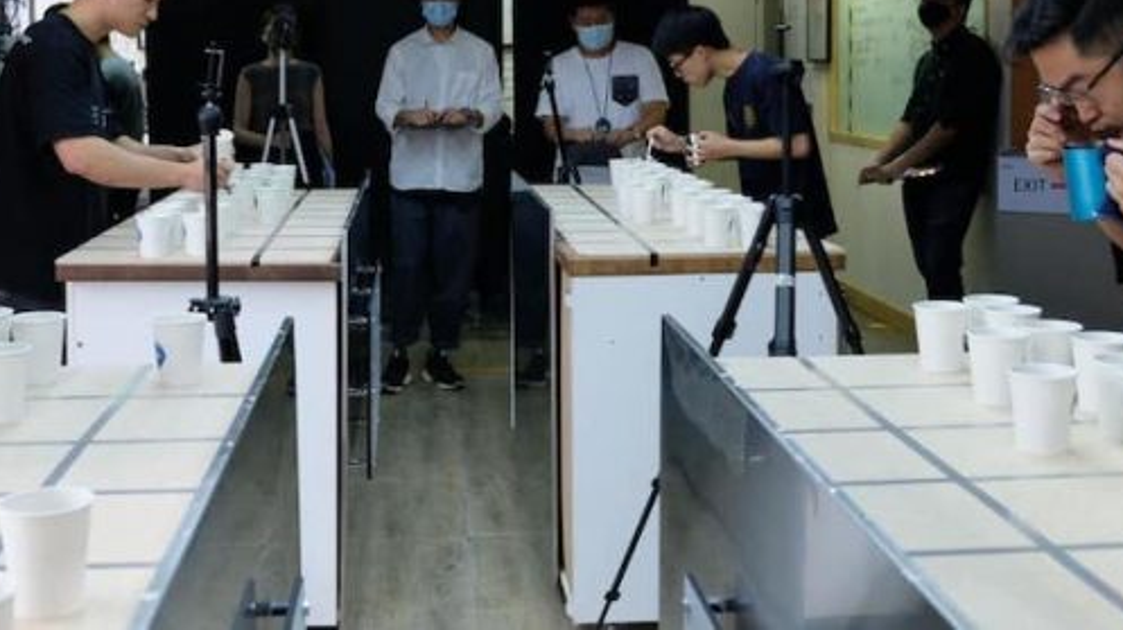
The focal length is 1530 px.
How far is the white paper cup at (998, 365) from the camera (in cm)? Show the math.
Edge pixels: (998, 326), (998, 410)
Physical span ≈ 10.4 cm
Span in pixels = 410 − 326 = 84 px
Depth = focal length × physical span ÷ span in pixels = 1530 × 10.4 ÷ 84 = 189.4 cm
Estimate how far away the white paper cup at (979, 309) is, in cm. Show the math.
Edge pixels: (966, 312), (1020, 301)
Physical span ≈ 7.7 cm
Span in pixels = √((1020 − 966)² + (312 − 301)²) = 55 px
Depth = focal length × physical span ÷ span in pixels = 1530 × 7.7 ÷ 55 = 214.2 cm
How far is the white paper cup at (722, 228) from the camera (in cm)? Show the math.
Edge pixels: (721, 202), (721, 248)
Physical span ≈ 10.2 cm
Span in pixels = 248 − 202 = 46 px
Depth = focal length × physical span ÷ span in pixels = 1530 × 10.2 ÷ 46 = 339.3 cm
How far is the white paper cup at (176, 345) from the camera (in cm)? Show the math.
Edge pixels: (180, 312), (180, 387)
Physical span ≈ 10.4 cm
Span in pixels = 387 − 312 = 75 px
Depth = focal length × physical span ÷ span in pixels = 1530 × 10.4 ÷ 75 = 212.2 cm
